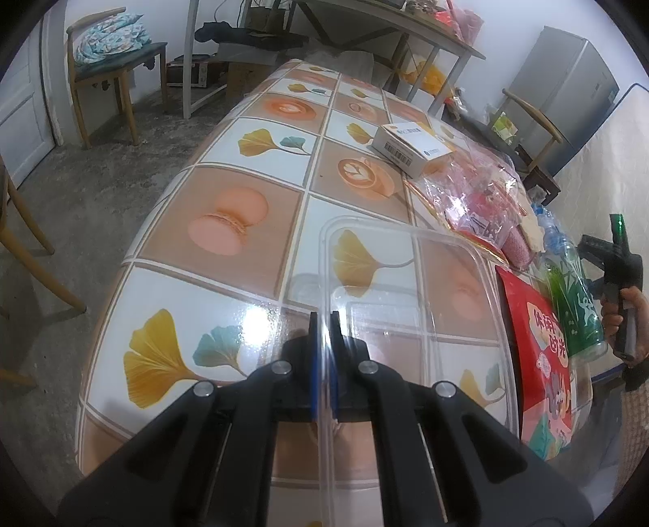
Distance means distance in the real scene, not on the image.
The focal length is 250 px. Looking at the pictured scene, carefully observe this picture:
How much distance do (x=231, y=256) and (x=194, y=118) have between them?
124.7 cm

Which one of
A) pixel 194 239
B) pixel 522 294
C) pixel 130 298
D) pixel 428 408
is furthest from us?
pixel 522 294

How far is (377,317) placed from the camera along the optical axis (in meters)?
0.153

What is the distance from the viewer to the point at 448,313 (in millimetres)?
171

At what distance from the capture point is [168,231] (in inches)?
5.26

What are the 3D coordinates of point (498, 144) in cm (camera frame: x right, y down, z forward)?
(83.8, -55.1, 89.8)

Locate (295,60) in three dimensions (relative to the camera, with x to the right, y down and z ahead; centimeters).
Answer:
(-7.7, -50.9, 48.5)

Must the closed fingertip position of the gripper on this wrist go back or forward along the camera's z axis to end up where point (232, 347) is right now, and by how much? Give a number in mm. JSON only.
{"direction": "back", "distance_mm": 19}

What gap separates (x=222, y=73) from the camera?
1204 mm

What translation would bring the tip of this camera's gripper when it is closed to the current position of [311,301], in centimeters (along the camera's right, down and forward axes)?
(-0.8, -1.0, 1.1)

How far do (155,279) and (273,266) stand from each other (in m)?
0.071

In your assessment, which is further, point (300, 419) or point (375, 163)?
point (375, 163)

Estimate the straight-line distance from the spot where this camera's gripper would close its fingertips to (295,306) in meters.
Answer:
0.019

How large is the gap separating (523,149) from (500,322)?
62.03 inches

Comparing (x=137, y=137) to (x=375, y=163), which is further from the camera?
(x=137, y=137)

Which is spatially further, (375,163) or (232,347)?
(375,163)

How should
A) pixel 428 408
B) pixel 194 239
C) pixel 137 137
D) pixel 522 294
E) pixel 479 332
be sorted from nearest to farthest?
1. pixel 428 408
2. pixel 194 239
3. pixel 479 332
4. pixel 522 294
5. pixel 137 137

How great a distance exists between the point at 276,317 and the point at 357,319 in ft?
0.166

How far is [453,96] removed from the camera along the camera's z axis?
1.439 m

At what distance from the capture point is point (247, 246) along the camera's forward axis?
0.146 m

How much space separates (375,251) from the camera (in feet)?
0.592

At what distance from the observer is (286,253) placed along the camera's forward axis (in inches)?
6.02

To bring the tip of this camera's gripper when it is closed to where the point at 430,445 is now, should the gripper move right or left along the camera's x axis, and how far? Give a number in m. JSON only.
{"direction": "right", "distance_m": 0.032}

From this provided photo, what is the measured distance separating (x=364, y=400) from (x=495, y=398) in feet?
0.516

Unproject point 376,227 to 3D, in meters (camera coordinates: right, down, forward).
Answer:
(0.041, -0.025, 0.195)

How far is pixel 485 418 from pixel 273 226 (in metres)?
0.153

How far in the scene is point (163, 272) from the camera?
119 millimetres
